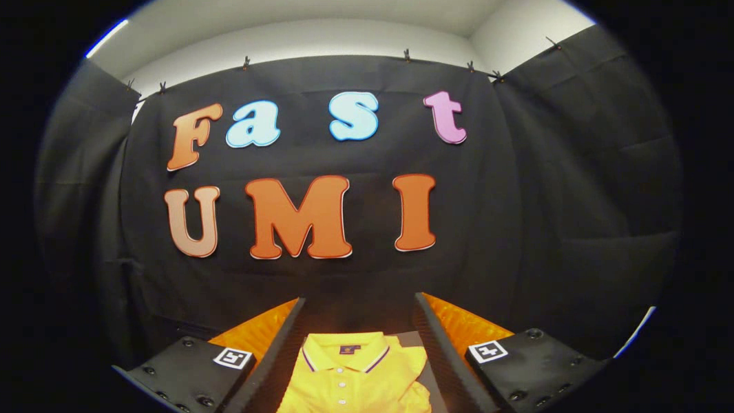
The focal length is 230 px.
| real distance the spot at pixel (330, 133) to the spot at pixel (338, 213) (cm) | 37.7 |
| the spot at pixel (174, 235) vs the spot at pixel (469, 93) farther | spot at pixel (469, 93) |
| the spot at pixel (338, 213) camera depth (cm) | 80.9 |
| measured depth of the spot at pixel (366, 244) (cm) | 81.2 |
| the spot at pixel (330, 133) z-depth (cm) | 86.8 |
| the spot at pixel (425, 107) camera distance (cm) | 92.2 |
